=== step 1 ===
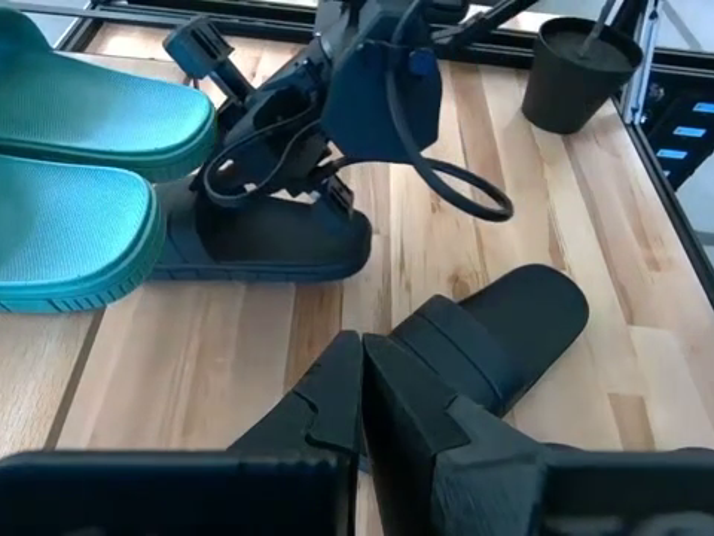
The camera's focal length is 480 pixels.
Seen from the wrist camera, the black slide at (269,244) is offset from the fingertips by 5.6 centimeters left.
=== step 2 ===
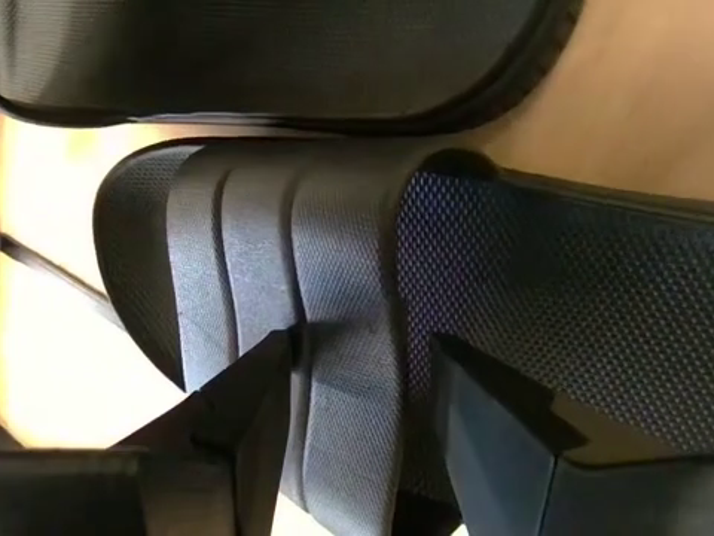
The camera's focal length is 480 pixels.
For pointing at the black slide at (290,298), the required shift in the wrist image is up.
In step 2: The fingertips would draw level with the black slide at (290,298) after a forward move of 1.0 centimeters.
